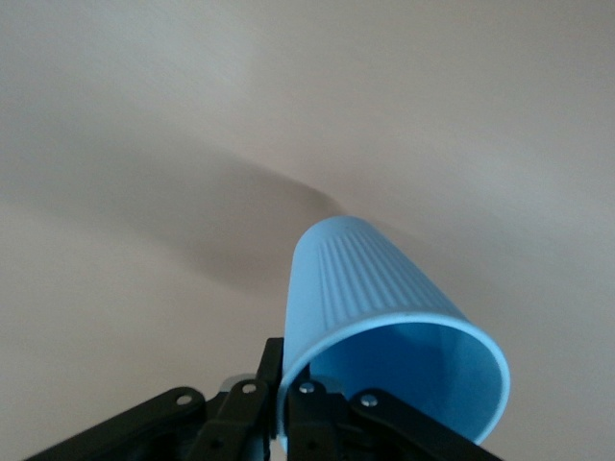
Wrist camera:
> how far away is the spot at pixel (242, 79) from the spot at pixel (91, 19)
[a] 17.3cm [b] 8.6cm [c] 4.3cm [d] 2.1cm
b
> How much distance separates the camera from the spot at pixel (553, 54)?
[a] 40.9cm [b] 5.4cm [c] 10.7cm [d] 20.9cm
d
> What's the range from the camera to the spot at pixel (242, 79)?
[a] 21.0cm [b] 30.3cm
a
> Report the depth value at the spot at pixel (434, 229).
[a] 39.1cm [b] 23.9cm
b
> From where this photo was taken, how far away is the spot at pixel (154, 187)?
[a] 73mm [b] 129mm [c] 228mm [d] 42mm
c
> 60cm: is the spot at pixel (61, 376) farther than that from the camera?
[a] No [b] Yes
a
